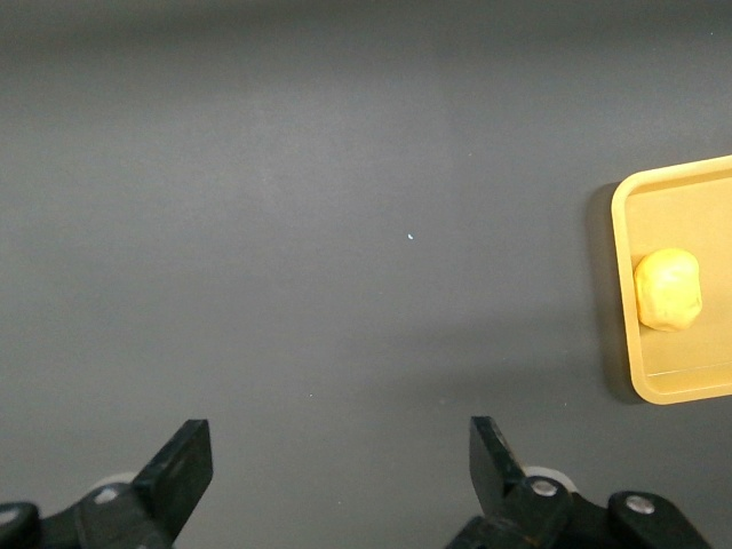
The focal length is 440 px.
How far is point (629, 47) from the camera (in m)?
0.485
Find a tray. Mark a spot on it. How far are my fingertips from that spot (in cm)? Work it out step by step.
Where the fingertips would meet: pixel (341, 447), depth: about 16.4 cm
Tray: pixel (675, 206), depth: about 49.8 cm
Forward = object depth - fingertip depth = 49.8 - 16.4 = 33.4 cm
Right of the fingertips: about 35.7 cm
Down from the fingertips: about -14.5 cm
Straight-line distance = sqrt(forward^2 + right^2 + down^2) = sqrt(33.4^2 + 35.7^2 + (-14.5)^2) = 51.0 cm
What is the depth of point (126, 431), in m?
0.551
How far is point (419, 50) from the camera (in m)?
0.494
